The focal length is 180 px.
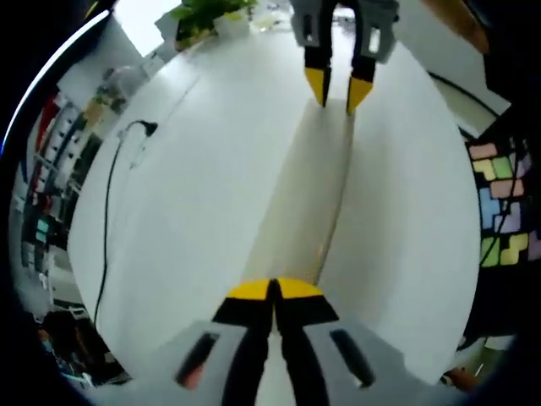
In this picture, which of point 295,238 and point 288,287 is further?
point 295,238

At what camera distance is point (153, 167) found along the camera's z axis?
25.8cm

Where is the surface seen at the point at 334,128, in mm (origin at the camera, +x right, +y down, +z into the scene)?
(58, -72, 157)

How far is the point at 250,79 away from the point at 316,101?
0.191 m

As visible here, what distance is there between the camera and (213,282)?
0.522ft

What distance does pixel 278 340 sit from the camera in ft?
0.402

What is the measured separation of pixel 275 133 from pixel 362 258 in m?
0.172

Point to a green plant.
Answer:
(207, 15)

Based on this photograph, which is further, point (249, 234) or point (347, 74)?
point (347, 74)

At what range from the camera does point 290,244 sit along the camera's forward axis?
0.128 m

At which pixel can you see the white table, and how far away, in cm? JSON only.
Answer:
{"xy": [194, 194], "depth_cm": 20.6}

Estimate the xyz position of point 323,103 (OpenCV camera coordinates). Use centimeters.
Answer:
(5.1, -10.3, 16.3)

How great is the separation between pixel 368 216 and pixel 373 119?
0.432 ft

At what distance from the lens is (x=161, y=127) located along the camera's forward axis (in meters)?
0.307

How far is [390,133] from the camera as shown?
17.3 centimetres

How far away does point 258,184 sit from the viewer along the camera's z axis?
0.618 ft

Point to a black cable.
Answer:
[108,194]

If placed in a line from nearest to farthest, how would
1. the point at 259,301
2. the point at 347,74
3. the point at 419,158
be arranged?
1. the point at 259,301
2. the point at 419,158
3. the point at 347,74

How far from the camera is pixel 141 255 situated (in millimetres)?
195

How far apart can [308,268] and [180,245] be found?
151 millimetres
